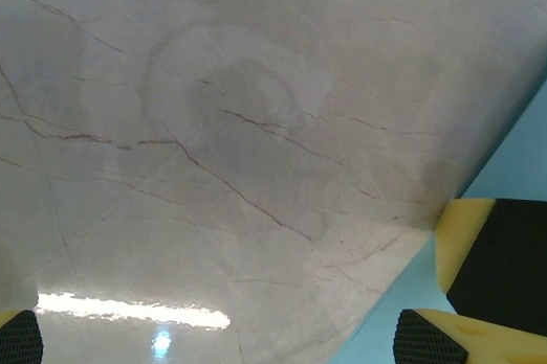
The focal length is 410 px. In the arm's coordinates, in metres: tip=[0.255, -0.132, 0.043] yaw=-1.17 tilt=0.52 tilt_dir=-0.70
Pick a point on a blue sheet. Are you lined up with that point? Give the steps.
Blue sheet: pixel (518, 171)
Spot straight below the gripper: (171, 278)
Error right in the picture ~ 0.151 m
Error up in the picture ~ 0.018 m
Picture right, in the arm's axes = (cos(yaw), sin(yaw)) = (cos(-1.17), sin(-1.17)) = (0.390, -0.921)
Picture up, in the arm's axes = (-sin(yaw), cos(yaw)) = (0.921, 0.390)
Move = error right * picture right + error up * picture up = 0.151 * (0.390, -0.921) + 0.018 * (0.921, 0.390) = (0.075, -0.132) m
Target = tip + move = (0.255, -0.132) + (0.075, -0.132) = (0.330, -0.264) m
Length of the move = sqrt(0.075**2 + (-0.132)**2) = 0.152 m
Lined up (within 0.02 m)? 0.152 >= 0.02, so no
